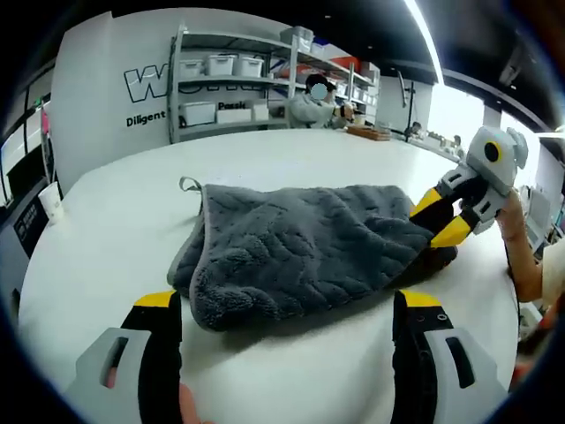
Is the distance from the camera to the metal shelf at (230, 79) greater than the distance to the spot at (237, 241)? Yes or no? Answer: Yes
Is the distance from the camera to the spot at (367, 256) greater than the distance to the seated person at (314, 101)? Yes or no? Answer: No
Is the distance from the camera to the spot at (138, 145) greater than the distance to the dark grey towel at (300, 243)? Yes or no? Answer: Yes
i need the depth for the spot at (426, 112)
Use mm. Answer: 3825 mm
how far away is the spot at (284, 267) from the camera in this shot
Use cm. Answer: 13.4 cm
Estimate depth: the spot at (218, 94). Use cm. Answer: 210.8 cm
